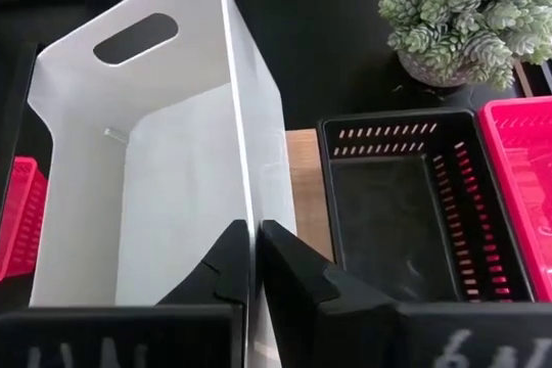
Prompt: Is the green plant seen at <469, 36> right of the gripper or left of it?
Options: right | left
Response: right

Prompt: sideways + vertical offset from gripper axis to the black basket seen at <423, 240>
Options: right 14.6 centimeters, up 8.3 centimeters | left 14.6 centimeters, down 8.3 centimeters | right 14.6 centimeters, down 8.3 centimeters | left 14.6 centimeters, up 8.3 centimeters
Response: right 14.6 centimeters, down 8.3 centimeters

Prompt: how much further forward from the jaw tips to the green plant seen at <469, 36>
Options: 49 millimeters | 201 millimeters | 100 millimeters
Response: 201 millimeters

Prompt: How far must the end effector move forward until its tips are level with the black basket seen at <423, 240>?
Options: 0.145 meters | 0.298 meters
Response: 0.145 meters

